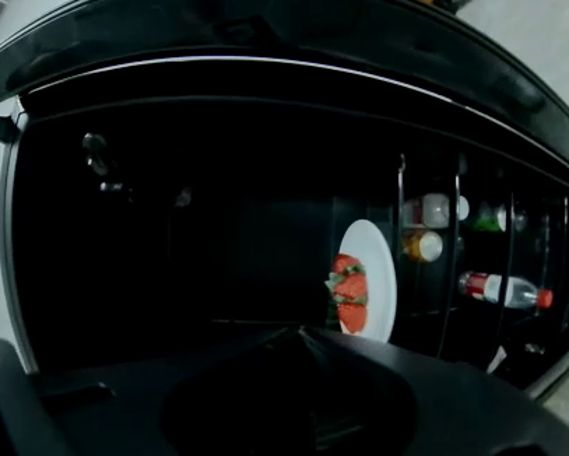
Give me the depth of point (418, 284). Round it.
43 centimeters, roughly.
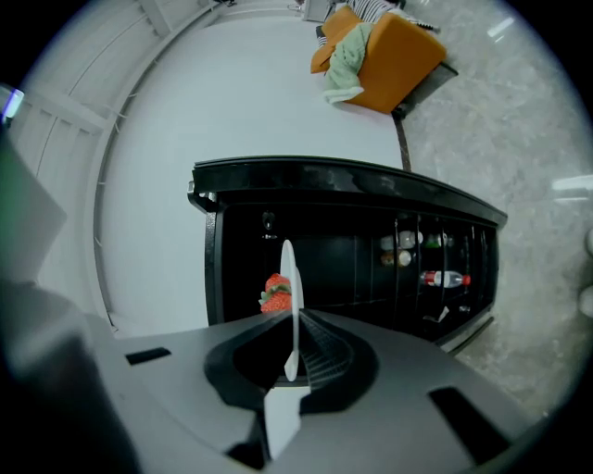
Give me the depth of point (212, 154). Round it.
68 centimeters, roughly.
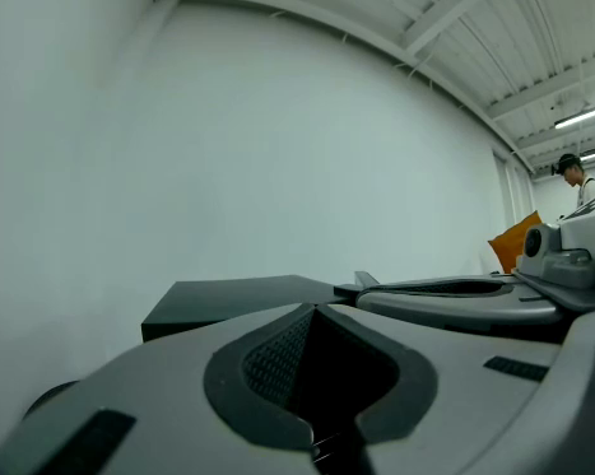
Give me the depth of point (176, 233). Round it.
70 centimeters, roughly.
